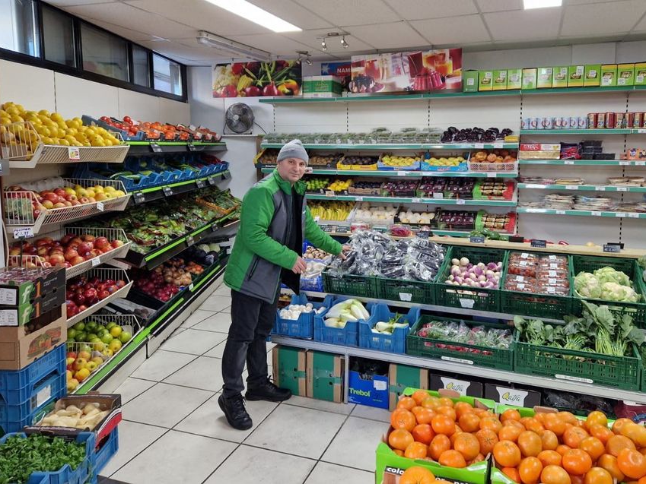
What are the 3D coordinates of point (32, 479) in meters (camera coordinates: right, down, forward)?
(-1.29, 1.06, 2.43)

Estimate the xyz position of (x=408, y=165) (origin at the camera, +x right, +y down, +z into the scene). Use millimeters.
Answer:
(1038, -935, 6406)

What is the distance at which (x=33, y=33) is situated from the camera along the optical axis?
192 inches

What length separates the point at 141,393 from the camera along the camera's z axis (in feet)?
13.6

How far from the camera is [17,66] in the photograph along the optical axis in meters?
4.35

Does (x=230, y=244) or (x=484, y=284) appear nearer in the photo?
(x=484, y=284)

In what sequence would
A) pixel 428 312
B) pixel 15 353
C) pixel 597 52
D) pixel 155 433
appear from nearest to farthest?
pixel 15 353 < pixel 155 433 < pixel 428 312 < pixel 597 52

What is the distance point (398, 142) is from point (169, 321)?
336 centimetres

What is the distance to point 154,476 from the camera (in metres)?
3.05

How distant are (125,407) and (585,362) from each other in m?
3.14

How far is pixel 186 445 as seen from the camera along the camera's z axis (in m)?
3.38

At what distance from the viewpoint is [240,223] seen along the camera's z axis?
11.4 ft

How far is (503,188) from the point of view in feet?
19.7

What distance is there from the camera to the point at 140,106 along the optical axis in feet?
21.0

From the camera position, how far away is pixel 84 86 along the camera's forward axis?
5.32m

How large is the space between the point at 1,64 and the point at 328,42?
323 centimetres

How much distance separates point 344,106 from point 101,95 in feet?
9.89

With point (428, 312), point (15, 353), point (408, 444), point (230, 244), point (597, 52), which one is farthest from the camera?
point (230, 244)

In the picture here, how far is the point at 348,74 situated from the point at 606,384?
16.8 feet

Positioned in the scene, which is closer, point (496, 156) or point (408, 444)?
point (408, 444)

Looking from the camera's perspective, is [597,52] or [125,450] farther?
[597,52]

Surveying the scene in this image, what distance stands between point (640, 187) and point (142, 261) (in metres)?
5.06

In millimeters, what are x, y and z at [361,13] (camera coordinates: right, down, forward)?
(340, -2037, 4708)
